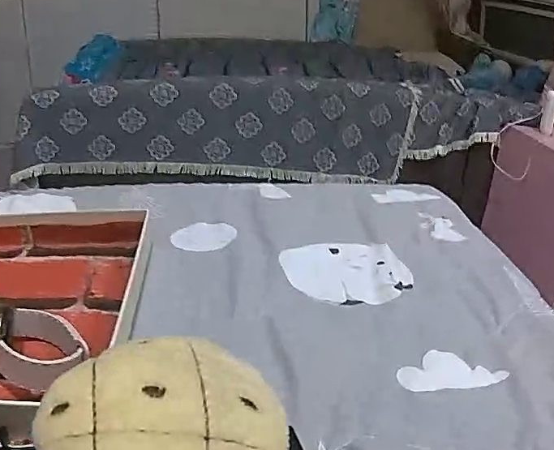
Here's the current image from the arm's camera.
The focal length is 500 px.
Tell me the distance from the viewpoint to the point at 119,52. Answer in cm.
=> 275.8 cm.
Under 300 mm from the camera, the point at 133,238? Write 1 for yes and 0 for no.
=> 0
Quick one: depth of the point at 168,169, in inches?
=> Depth: 60.5 in.
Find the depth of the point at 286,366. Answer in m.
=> About 0.299 m.
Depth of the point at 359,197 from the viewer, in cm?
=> Approximately 55.5 cm.
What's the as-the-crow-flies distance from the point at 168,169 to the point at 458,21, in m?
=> They're about 2.520 m apart.
